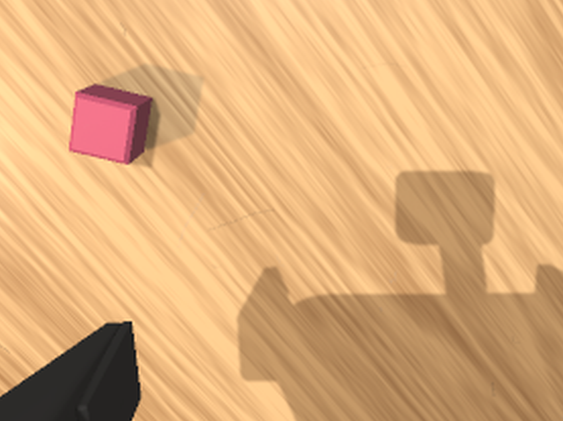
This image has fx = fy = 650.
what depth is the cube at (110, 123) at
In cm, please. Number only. 22.2
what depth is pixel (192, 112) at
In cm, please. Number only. 23.9
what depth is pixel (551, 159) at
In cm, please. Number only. 23.2
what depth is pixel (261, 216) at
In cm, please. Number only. 25.1
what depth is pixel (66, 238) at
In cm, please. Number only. 26.2
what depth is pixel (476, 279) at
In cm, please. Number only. 25.1
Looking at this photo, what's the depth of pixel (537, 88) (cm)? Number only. 22.4
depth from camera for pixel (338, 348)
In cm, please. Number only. 26.7
